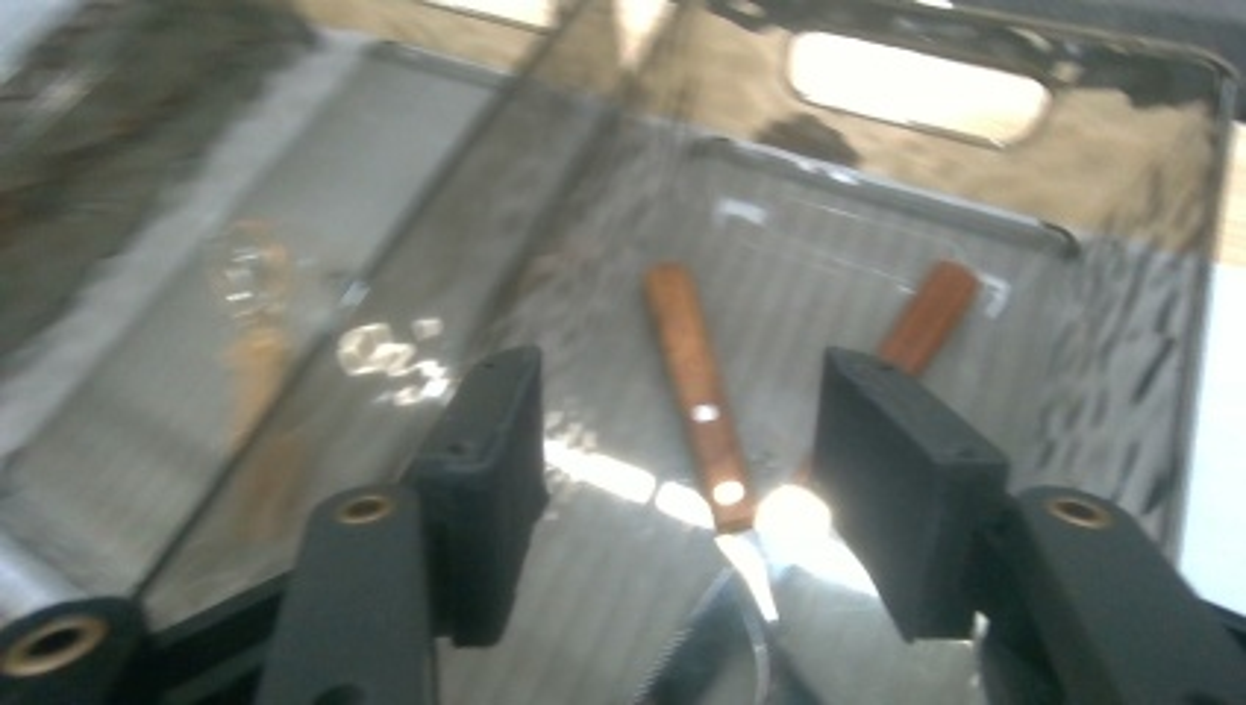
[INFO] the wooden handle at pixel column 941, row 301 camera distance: 22 cm.
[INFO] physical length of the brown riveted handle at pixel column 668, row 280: 10 cm.
